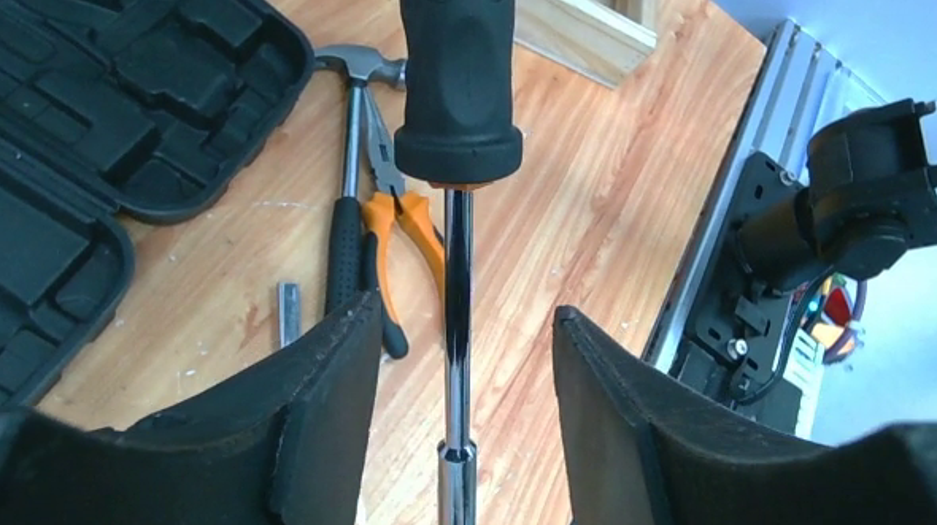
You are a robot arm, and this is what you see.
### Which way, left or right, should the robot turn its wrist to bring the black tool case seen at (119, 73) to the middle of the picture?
Left.

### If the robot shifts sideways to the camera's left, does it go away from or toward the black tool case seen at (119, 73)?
Toward.

